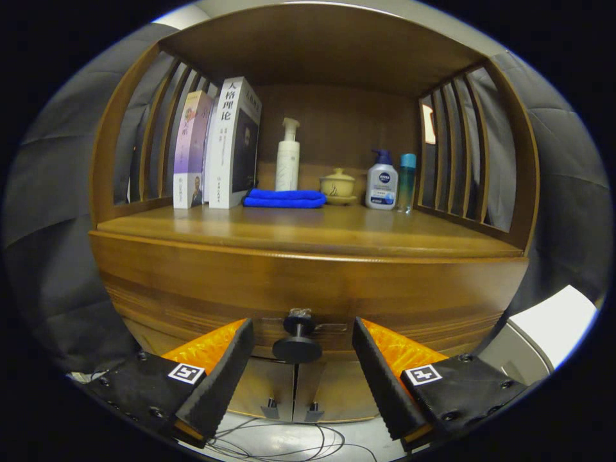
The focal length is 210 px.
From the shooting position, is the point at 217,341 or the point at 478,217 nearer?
the point at 217,341

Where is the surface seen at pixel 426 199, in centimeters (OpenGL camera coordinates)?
(28.2, 9.0, -44.1)

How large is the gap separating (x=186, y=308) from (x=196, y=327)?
2.7 cm

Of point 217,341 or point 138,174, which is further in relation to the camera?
point 138,174

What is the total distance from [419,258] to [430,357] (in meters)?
0.095

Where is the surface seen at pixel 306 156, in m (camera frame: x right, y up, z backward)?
(-0.004, 0.203, -0.470)

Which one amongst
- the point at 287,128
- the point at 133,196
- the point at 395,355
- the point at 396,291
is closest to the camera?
the point at 395,355

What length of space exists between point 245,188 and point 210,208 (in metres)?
0.100

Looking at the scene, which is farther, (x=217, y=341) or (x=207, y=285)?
(x=207, y=285)

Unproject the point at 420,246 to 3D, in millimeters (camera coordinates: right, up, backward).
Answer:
(96, -15, -161)

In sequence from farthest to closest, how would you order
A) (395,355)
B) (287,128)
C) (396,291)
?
(287,128), (396,291), (395,355)

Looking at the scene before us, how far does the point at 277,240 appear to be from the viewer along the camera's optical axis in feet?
0.520

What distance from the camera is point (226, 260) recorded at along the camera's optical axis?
0.497ft

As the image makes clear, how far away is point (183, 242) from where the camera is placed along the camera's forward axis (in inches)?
6.14

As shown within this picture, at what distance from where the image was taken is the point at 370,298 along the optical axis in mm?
155

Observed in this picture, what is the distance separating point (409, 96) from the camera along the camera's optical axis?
1.306 feet

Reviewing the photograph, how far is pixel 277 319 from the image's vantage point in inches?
6.30

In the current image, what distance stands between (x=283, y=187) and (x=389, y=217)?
0.202 m

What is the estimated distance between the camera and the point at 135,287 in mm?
161

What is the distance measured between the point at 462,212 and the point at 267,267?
0.337m

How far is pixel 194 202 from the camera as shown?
32.0cm

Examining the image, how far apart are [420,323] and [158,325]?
0.281 m

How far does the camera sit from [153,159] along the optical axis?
0.266 metres
